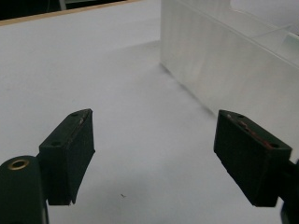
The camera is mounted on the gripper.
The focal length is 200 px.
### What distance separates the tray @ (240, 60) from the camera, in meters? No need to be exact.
0.16 m.

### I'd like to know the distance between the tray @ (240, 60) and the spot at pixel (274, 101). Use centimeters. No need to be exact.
4 cm.

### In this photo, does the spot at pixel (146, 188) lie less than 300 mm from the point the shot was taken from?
Yes.

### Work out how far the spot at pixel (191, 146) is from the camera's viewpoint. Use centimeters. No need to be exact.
19 cm.

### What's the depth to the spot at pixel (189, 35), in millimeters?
205 mm.

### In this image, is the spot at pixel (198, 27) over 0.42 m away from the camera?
No.

